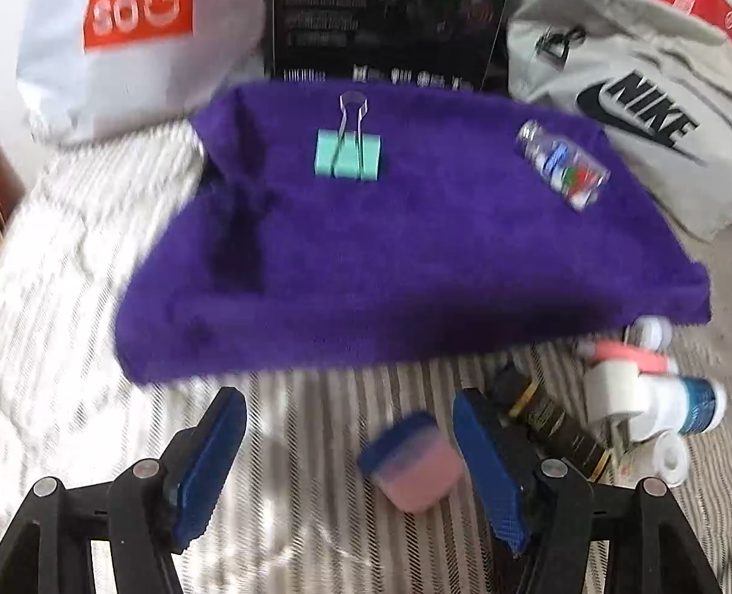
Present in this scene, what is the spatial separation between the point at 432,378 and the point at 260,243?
11.6 centimetres

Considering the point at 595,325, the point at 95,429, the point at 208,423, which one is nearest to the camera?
the point at 208,423

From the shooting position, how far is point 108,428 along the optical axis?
5.44 inches

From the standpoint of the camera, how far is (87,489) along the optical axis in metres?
0.061

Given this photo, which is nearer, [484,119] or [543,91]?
[484,119]

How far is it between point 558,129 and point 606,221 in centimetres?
10.1

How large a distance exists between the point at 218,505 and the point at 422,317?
0.117m

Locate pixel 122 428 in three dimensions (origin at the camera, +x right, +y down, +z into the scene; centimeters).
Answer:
(-11.2, 6.2, 14.0)

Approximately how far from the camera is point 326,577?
0.387 feet

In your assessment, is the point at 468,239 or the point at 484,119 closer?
the point at 468,239

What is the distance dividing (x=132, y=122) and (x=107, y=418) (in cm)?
24.1

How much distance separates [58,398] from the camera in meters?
0.140

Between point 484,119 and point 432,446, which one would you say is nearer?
point 432,446

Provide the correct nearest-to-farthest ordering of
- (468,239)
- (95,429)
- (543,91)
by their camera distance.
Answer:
1. (95,429)
2. (468,239)
3. (543,91)

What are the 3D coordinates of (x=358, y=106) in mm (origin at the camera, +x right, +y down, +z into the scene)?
(-5, -147, 263)

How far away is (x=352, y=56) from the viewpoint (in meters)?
0.292

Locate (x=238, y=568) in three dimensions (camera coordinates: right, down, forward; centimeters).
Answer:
(-5.0, 11.0, 11.5)

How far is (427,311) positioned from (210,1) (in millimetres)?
255

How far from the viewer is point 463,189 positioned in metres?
0.245

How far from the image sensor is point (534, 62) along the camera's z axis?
0.290m

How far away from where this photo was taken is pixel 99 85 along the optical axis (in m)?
0.199

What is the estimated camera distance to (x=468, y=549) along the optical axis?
129 millimetres

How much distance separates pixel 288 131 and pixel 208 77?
0.297 ft
